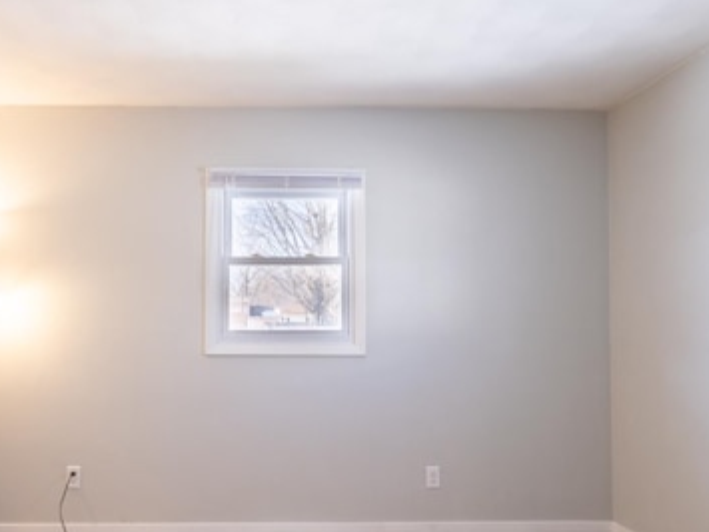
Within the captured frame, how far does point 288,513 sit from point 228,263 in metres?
1.48

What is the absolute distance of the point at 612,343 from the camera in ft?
11.6

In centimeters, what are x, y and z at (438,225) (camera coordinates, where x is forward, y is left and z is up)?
(349, -46, 22)

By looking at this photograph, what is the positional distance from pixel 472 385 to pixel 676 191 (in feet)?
4.61

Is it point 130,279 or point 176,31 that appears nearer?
point 176,31

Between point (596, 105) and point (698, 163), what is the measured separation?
2.58 feet

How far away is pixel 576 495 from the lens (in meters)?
3.42

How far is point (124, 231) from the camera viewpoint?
3.16 metres

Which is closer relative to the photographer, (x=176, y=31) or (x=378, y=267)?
(x=176, y=31)

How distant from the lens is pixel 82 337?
3.04 m

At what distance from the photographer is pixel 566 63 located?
3022mm

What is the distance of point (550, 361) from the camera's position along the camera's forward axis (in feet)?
11.4

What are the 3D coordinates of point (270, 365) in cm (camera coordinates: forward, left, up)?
(322, 50, -58)

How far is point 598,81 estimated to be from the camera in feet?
10.7

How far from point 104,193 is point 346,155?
1.42 metres

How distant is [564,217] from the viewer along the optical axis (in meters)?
3.59

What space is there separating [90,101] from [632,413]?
347 centimetres

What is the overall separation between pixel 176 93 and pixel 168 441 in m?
1.93

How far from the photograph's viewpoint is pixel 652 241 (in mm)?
3283

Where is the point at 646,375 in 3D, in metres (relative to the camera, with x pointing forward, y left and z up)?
(3.27, -1.52, -0.60)
